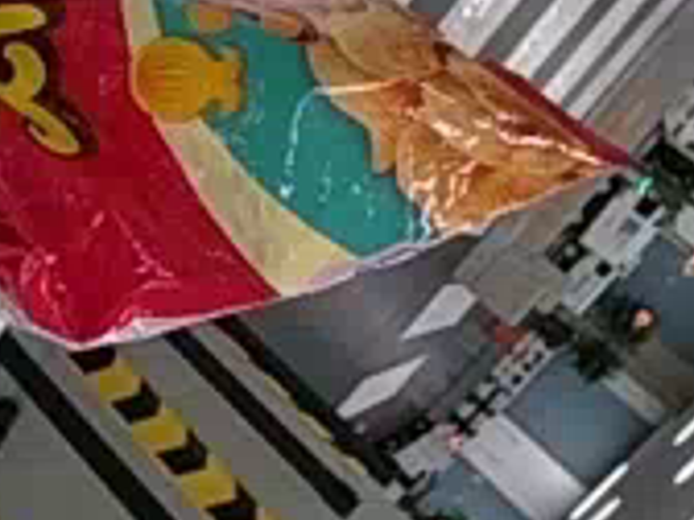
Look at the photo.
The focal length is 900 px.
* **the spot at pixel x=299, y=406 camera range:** 2.69 m
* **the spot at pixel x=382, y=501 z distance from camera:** 2.86 m
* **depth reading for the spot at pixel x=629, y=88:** 6.56 m
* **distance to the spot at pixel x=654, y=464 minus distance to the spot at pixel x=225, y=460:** 9.72 m
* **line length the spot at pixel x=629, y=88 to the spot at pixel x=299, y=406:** 4.70 m
